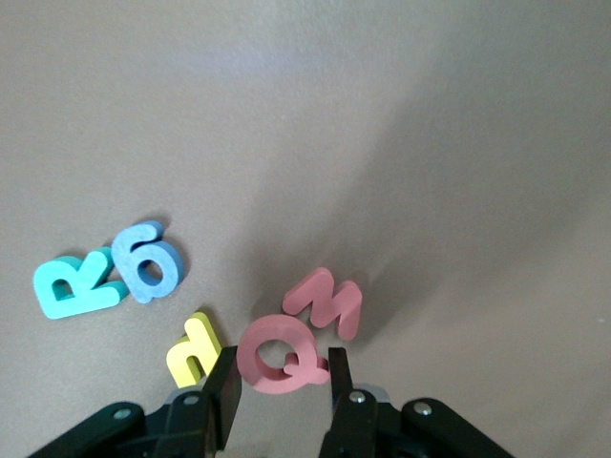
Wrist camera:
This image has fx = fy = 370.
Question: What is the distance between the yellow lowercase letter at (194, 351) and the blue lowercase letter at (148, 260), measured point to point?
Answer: 0.045 m

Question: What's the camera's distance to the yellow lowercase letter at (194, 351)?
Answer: 0.163 m

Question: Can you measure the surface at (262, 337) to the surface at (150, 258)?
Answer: 0.058 m

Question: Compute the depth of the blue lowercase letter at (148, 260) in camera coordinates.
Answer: 0.158 m

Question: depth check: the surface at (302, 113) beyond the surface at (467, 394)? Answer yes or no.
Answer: No

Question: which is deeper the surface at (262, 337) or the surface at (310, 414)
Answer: The surface at (310, 414)

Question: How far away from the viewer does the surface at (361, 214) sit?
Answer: 0.161 m

